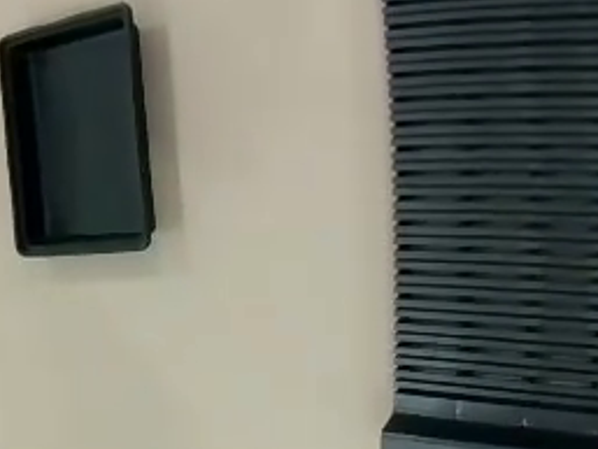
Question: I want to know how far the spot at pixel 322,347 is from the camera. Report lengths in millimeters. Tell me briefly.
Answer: Estimated at 600 mm.

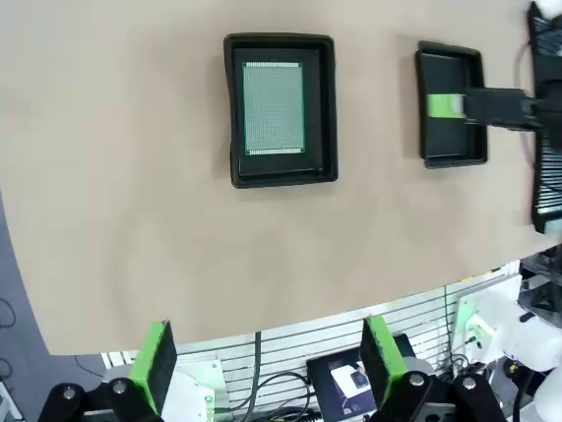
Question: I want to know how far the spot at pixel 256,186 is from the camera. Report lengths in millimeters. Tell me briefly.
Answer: Estimated at 433 mm.

